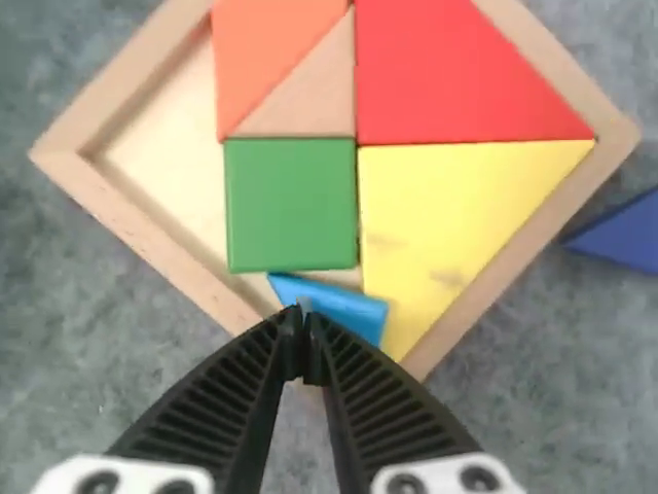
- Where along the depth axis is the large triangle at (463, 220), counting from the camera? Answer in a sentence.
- I'd estimate 132 mm.
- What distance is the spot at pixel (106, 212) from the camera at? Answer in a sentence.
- It's about 124 mm away.
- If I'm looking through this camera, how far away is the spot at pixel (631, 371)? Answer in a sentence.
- Its depth is about 149 mm.
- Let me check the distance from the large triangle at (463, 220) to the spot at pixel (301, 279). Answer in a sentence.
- My estimate is 49 mm.
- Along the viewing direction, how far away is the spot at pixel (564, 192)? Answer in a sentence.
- I'd estimate 134 mm.
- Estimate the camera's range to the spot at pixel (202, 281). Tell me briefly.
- About 128 mm.
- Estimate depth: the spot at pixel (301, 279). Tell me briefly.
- Depth: 131 mm.
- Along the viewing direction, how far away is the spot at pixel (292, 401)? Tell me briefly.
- Around 141 mm.
